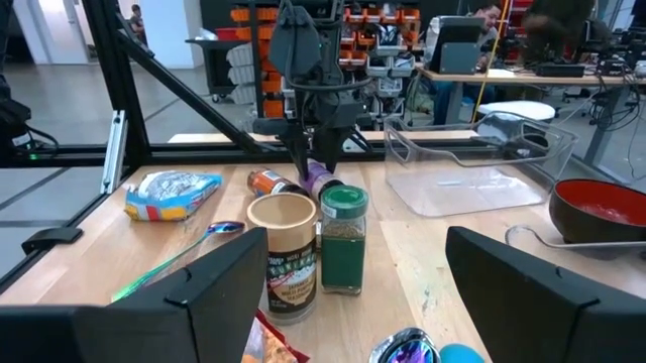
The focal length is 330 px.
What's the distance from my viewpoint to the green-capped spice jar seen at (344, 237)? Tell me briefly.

Around 30.1 centimetres.

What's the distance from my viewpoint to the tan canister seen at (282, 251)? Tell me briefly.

Around 26.4 centimetres.

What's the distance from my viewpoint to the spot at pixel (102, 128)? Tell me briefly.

Around 306.1 centimetres.

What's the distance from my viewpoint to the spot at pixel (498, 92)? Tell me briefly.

Around 245.2 centimetres.

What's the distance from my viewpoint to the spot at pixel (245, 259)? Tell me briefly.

Around 8.4 centimetres.

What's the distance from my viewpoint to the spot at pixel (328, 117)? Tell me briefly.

Around 42.4 centimetres.

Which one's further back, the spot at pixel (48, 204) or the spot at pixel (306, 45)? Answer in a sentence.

The spot at pixel (48, 204) sits farther back.

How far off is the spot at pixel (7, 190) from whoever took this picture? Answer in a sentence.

It's 225.1 centimetres away.

